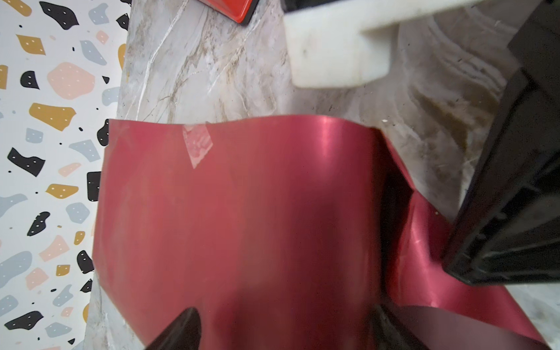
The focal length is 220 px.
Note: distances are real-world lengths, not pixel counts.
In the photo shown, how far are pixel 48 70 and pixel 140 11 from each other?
17.6 cm

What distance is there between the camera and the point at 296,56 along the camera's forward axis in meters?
0.07

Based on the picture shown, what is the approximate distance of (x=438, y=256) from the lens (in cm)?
10.8

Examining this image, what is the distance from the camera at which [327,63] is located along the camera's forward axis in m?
0.07

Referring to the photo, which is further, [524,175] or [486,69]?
[486,69]

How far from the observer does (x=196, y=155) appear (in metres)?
0.12

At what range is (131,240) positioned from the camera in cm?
16.1

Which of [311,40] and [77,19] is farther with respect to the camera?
[77,19]

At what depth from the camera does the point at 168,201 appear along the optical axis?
0.13 metres

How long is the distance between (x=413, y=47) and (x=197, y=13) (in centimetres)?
25.6

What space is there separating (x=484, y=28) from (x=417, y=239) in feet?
0.34

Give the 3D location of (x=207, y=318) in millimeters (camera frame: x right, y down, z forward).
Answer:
(-33, 62, 98)

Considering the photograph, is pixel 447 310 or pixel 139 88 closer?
pixel 447 310

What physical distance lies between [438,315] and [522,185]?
82 mm

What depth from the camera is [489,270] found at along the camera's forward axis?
8.8 centimetres

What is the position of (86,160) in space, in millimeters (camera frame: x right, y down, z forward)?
(-371, -25, 439)

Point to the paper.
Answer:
(247, 208)

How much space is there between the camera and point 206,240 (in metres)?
0.10
